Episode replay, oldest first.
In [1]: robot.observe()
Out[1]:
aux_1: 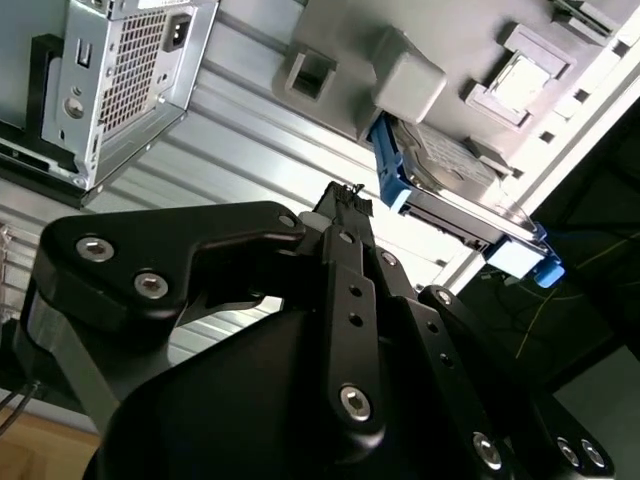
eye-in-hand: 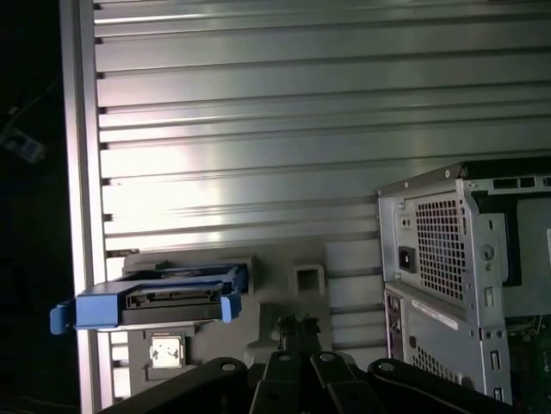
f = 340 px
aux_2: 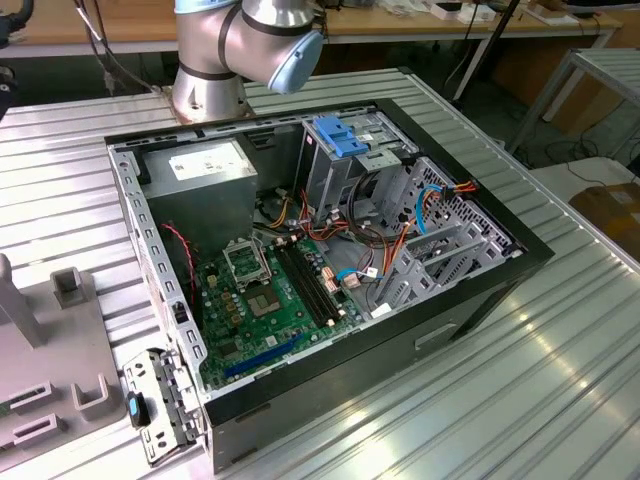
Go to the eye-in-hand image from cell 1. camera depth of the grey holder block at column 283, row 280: 366 mm
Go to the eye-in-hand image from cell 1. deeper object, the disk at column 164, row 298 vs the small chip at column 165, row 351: The small chip
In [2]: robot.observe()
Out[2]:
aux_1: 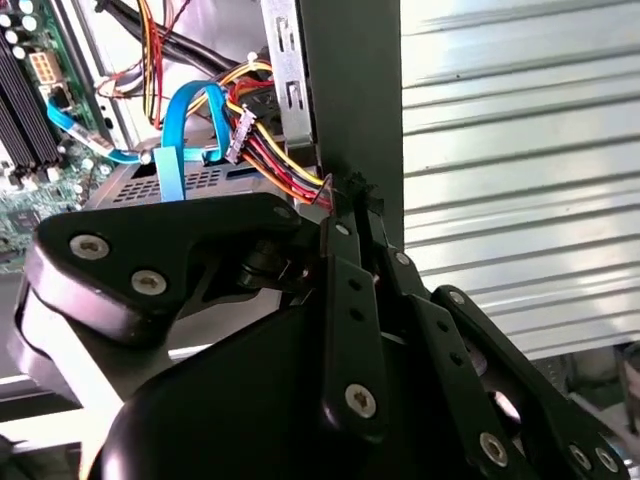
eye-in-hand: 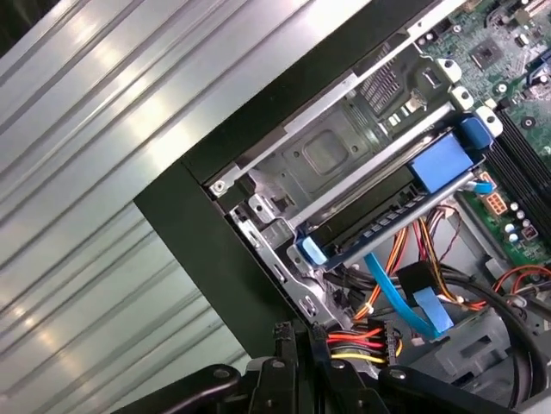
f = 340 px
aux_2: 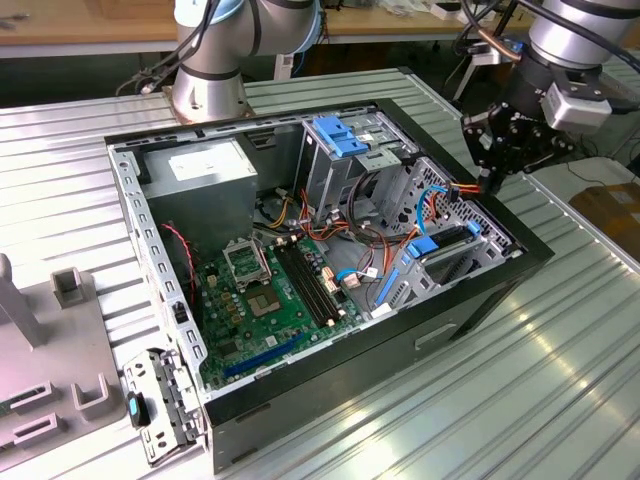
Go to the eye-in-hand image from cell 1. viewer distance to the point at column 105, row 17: 376 mm
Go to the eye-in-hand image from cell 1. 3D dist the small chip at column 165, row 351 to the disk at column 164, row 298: 160 mm
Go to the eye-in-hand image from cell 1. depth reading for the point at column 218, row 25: 379 mm
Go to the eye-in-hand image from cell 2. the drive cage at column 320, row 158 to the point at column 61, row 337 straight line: 352 mm
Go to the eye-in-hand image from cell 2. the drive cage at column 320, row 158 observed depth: 337 mm
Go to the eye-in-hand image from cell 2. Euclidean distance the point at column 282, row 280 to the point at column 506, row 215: 244 mm
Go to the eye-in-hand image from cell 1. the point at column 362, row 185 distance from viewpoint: 377 mm
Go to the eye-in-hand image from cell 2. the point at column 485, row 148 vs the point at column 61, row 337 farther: The point at column 61, row 337
